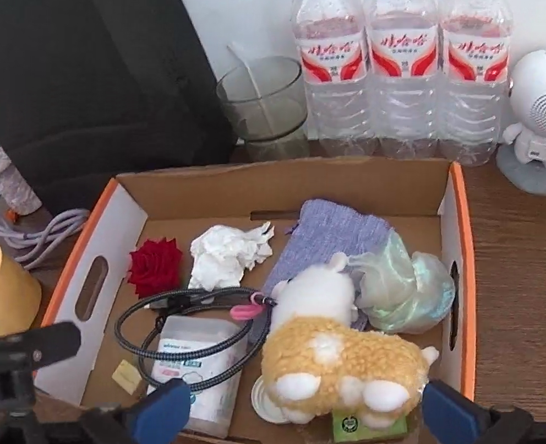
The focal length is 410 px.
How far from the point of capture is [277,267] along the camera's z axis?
0.350 m

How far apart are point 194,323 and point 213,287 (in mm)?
54

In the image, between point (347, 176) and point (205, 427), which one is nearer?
point (205, 427)

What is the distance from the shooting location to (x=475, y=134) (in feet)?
1.137

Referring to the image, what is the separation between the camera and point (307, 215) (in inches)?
14.19

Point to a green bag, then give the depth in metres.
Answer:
(405, 287), 0.258 metres

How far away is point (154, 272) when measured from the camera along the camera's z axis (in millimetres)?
360

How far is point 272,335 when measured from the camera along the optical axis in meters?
0.246

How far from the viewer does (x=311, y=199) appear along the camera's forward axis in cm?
37.0

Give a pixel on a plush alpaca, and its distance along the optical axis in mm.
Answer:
(339, 348), 221 mm

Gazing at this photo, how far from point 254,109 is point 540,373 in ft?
1.070

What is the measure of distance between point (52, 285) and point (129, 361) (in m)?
0.173

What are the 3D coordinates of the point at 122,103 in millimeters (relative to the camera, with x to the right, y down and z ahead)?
(-134, -108, 338)

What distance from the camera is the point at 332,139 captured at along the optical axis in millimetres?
399

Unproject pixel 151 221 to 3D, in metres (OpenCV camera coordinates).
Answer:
(-0.135, -0.004, 0.445)

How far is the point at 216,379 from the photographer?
0.850 ft

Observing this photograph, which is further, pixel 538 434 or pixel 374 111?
pixel 374 111

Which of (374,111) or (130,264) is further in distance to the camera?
(130,264)

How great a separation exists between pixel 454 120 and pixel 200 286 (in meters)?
0.275

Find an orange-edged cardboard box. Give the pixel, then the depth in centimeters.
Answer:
(463,243), 25.2 centimeters
